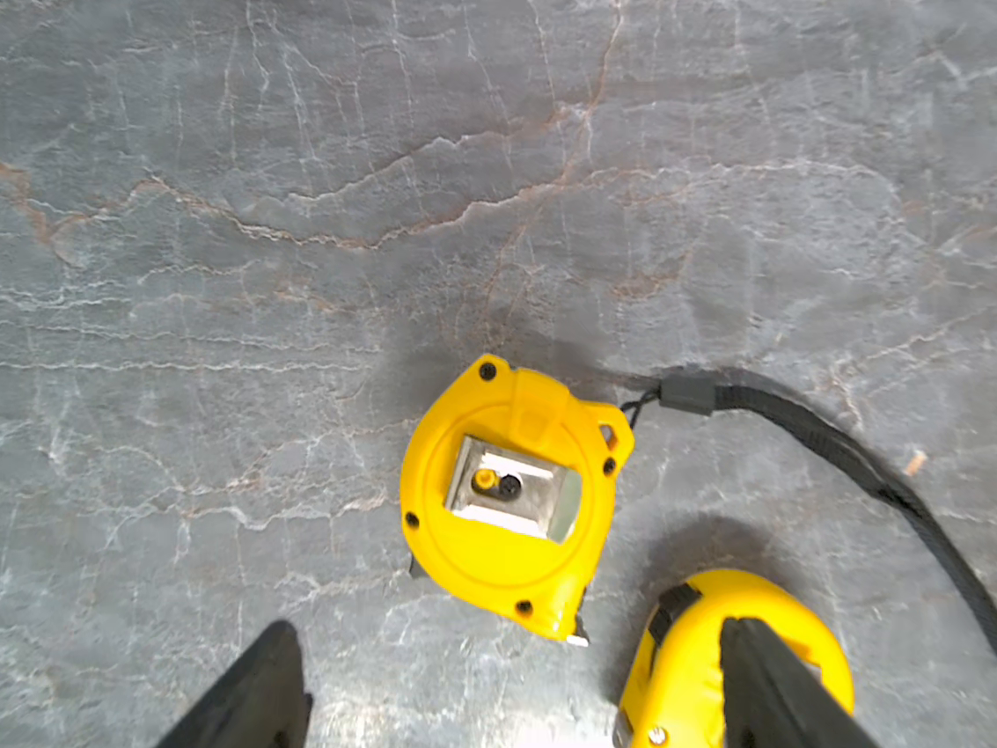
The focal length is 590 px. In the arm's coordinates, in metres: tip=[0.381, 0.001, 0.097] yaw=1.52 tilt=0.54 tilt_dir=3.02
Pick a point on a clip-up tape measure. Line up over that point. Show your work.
Clip-up tape measure: at (510, 494)
Spot straight below the gripper: (494, 548)
Error right in the image ≈ 0.004 m
Error up in the image ≈ 0.013 m
Image right, in the arm's axes = (cos(yaw), sin(yaw)) = (cos(1.52), sin(1.52)) = (0.051, 0.999)
Image up, in the arm's axes = (-sin(yaw), cos(yaw)) = (-0.999, 0.051)
Move = error right × image right + error up × image up = 0.004 × (0.051, 0.999) + 0.013 × (-0.999, 0.051) = (-0.013, 0.005) m
Target = tip + move = (0.381, 0.001) + (-0.013, 0.005) = (0.368, 0.006) m
Length of the move = √((-0.013)² + 0.005²) = 0.014 m
Already lined up (within 0.02 m)? 0.014 < 0.02, so yes
